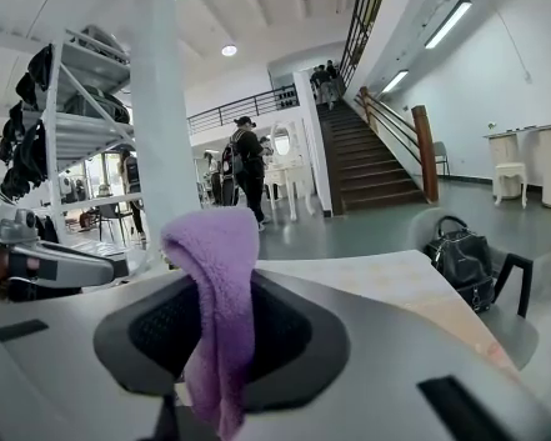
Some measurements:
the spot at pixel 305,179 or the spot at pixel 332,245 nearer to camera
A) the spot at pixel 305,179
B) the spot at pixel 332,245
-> B)
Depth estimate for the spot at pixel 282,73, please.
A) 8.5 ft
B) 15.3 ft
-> B)
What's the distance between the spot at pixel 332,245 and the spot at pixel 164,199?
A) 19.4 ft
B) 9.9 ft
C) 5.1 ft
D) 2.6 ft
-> C)
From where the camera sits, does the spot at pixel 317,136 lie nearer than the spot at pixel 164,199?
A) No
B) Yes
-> A)
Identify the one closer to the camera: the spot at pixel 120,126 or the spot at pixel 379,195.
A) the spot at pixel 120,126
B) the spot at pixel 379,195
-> A)
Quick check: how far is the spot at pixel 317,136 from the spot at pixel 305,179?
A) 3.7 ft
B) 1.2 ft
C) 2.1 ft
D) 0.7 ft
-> C)
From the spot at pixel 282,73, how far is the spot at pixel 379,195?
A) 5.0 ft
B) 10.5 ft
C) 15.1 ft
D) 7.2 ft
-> C)
